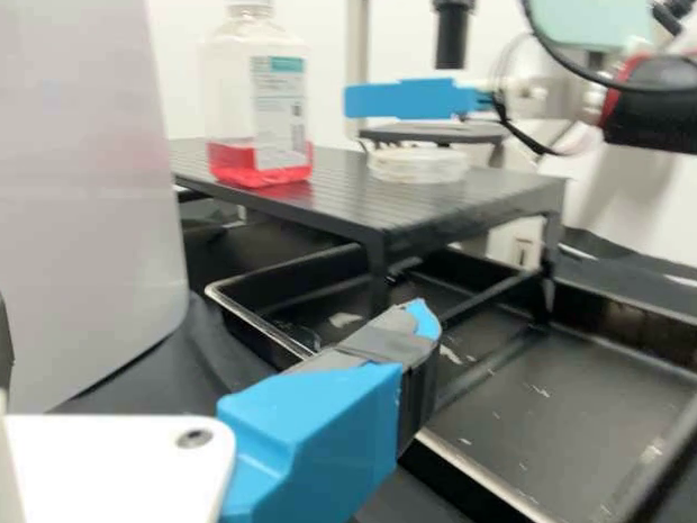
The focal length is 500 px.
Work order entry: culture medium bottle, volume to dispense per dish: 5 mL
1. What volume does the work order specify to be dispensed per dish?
5 mL per dish
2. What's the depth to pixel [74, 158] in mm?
roughly 353 mm
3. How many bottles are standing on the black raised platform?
There is one bottle standing on the platform.
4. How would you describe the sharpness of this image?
The image is somewhat soft and blurry overall.
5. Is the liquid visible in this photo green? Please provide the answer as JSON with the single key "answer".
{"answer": "no"}
